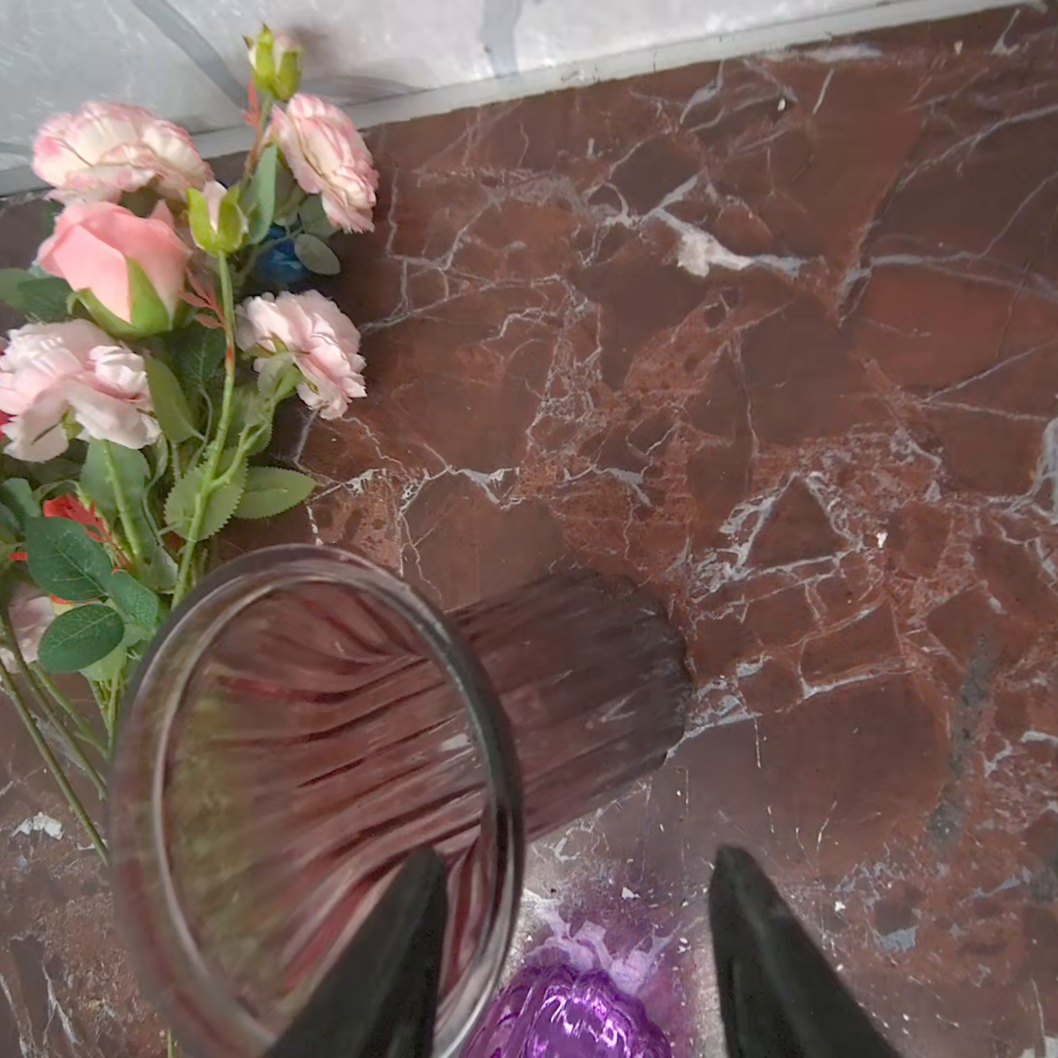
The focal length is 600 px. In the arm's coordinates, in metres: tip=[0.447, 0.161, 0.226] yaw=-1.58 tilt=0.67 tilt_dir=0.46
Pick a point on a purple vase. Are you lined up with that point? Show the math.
Purple vase: at (561, 1011)
Where the gripper would land if it went straight down: (714, 693)
Offset right in the image ≈ -0.079 m
Offset up in the image ≈ -0.146 m
Image right, in the arm's axes = (cos(yaw), sin(yaw)) = (cos(-1.58), sin(-1.58)) = (-0.009, -1.000)
Image up, in the arm's axes = (-sin(yaw), cos(yaw)) = (1.000, -0.009)
Move = offset right × image right + offset up × image up = -0.079 × (-0.009, -1.000) + (-0.146) × (1.000, -0.009) = (-0.145, 0.080) m
New position = tip + move = (0.447, 0.161) + (-0.145, 0.080) = (0.302, 0.241) m
Distance to move = √((-0.145)² + 0.080²) = 0.166 m
Lined up (within 0.02 m)? 0.166 ≥ 0.02, so no
